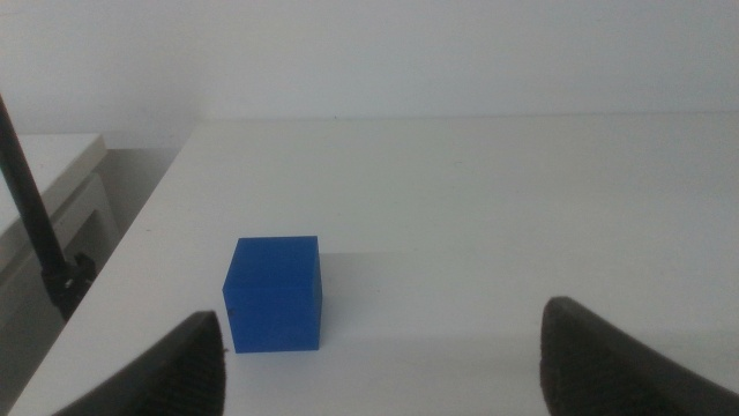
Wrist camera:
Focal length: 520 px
Distance from the jaw tips to the dark rod along the approach axis, in centimetres? Just the number.
31.1
Tell me how far into the scene the small matte deep-blue cube sits, measured from the camera. Report lengths in centimetres. Just the number.
30.0
Do I correct left or right to get aligned with the small matte deep-blue cube?
left
Sideways adjustment for the dark rod, in centimetres?
left 28.9
